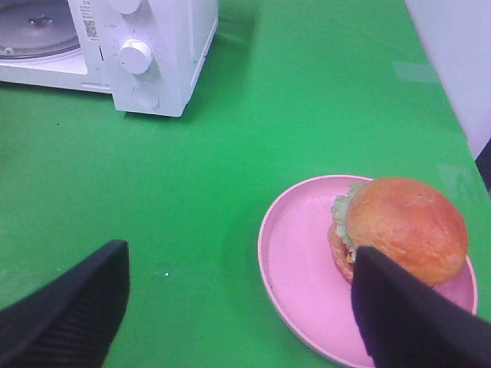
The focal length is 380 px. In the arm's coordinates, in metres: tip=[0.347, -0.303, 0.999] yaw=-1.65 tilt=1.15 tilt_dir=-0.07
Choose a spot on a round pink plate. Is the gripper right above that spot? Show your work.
Round pink plate: pixel (295, 261)
Where the gripper would land: below the image
Gap right in the image ≈ 0.054 m
Gap up in the image ≈ 0.144 m
Image right, in the arm's axes = (cos(yaw), sin(yaw)) = (cos(-1.65), sin(-1.65)) = (-0.079, -0.997)
Image up, in the arm's axes = (-sin(yaw), cos(yaw)) = (0.997, -0.079)
Move = gap right × image right + gap up × image up = 0.054 × (-0.079, -0.997) + 0.144 × (0.997, -0.079) = (0.139, -0.065) m
Target = tip + move = (0.347, -0.303) + (0.139, -0.065) = (0.486, -0.368) m
Distance to move = √(0.139² + (-0.065)²) = 0.153 m
Lined up (within 0.02 m)? 0.153 ≥ 0.02, so no
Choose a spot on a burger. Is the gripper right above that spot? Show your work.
Burger: pixel (403, 231)
Where the gripper would land: below the image
Gap right in the image ≈ 0.130 m
Gap up in the image ≈ 0.121 m
Image right, in the arm's axes = (cos(yaw), sin(yaw)) = (cos(-1.65), sin(-1.65)) = (-0.079, -0.997)
Image up, in the arm's axes = (-sin(yaw), cos(yaw)) = (0.997, -0.079)
Move = gap right × image right + gap up × image up = 0.130 × (-0.079, -0.997) + 0.121 × (0.997, -0.079) = (0.110, -0.139) m
Target = tip + move = (0.347, -0.303) + (0.110, -0.139) = (0.457, -0.442) m
Distance to move = √(0.110² + (-0.139)²) = 0.177 m
Lined up (within 0.02 m)? 0.177 ≥ 0.02, so no
